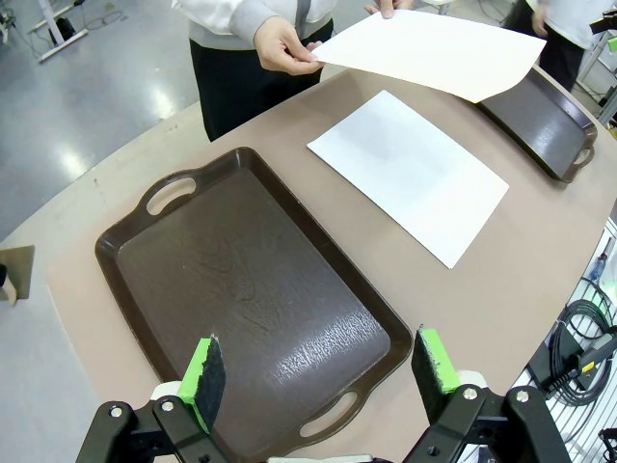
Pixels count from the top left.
How much distance lies between the surface at x=108, y=355 and the surface at x=580, y=95, point to point? Answer in centimetres.
311.3 cm

What is the distance between the camera and the surface at x=108, y=355? Answer in centimetres.
41.4 cm

The surface at x=539, y=279 is how far from the camera? Answer in centimetres.
47.7 cm

